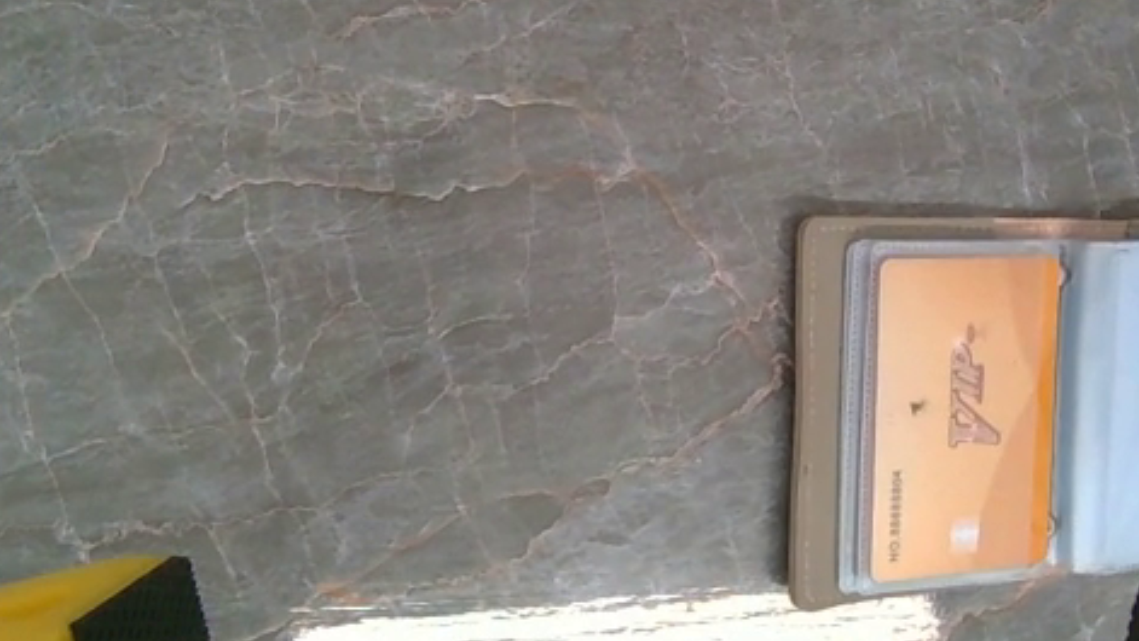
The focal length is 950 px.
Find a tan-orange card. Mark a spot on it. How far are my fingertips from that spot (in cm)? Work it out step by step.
Where the fingertips would meet: at (665, 603), depth ≈ 9.4 cm
Tan-orange card: at (968, 322), depth ≈ 25.2 cm
Forward = object depth - fingertip depth = 25.2 - 9.4 = 15.8 cm
Right of the fingertips ≈ 8.2 cm
Down from the fingertips ≈ -1.6 cm
Straight-line distance = √(forward² + right² + down²) = √(15.8² + 8.2² + (-1.6)²) = 17.9 cm
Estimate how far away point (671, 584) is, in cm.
24.9
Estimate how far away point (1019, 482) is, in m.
0.259
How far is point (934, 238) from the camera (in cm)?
25.4
